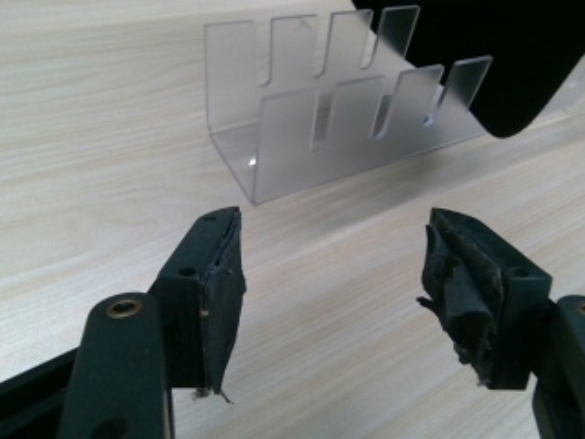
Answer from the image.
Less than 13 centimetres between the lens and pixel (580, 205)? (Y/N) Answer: N
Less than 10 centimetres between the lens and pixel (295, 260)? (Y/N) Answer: N
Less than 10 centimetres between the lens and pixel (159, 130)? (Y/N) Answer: N
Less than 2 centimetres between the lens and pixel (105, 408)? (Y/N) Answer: N
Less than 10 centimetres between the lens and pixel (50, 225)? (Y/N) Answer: N
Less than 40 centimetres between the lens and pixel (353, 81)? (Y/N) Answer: Y
